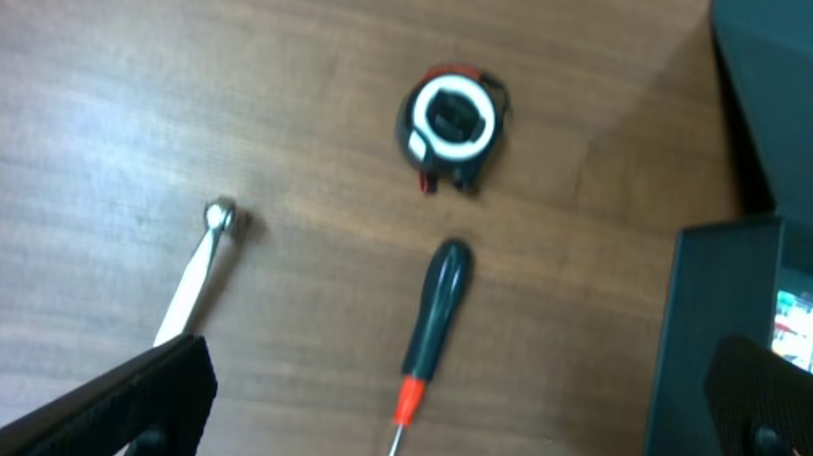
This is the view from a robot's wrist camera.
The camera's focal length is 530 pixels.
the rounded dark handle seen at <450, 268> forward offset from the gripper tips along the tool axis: 16 centimetres
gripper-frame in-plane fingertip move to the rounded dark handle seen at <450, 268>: 1 centimetre left, 10 centimetres down
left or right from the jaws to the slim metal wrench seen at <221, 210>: Left
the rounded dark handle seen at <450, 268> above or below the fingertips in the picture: Above
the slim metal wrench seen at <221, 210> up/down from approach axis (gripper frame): 5 centimetres down
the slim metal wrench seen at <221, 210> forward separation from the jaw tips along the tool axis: 14 centimetres
